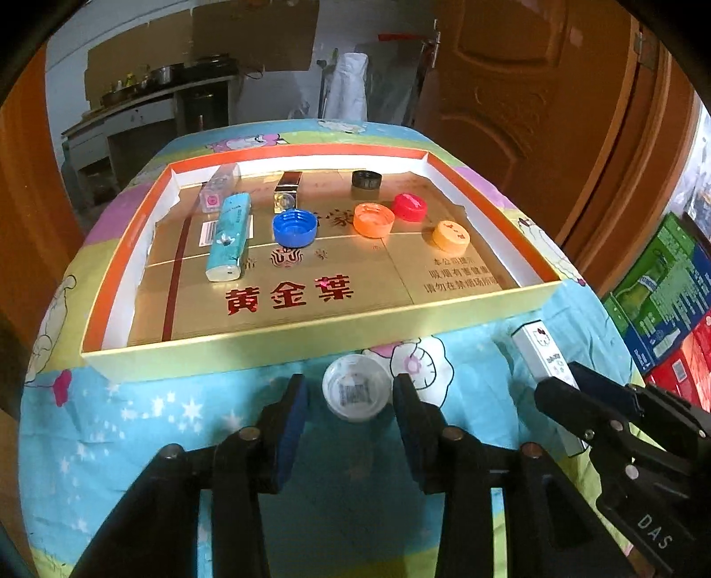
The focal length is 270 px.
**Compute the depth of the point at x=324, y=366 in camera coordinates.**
It's about 13.4cm away.

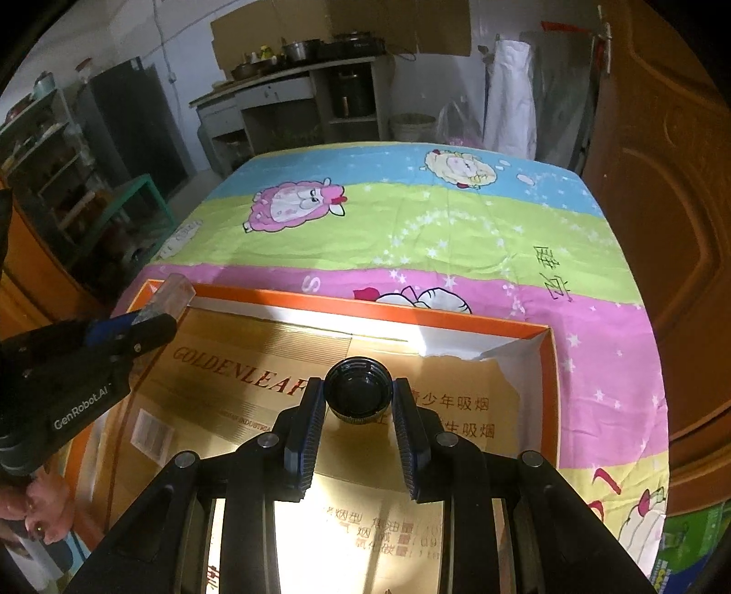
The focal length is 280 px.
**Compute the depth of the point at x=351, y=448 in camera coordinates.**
It's about 13.2cm away.

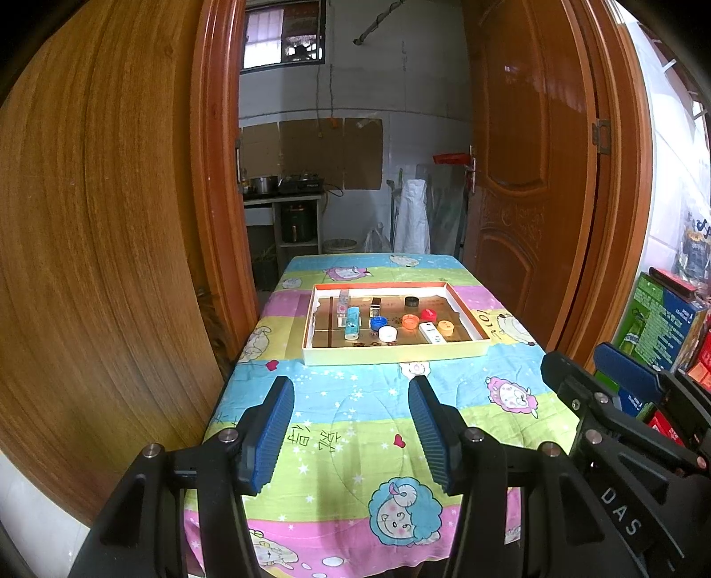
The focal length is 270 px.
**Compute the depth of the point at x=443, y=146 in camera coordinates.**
It's about 207.5cm away.

